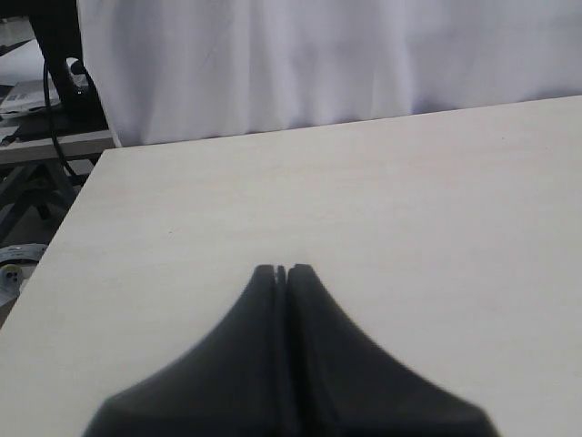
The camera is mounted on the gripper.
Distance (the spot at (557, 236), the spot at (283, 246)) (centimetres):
26
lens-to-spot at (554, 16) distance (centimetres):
65
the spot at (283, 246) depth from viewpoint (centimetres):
46
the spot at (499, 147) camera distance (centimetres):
58
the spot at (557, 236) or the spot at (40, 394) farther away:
spot at (557, 236)
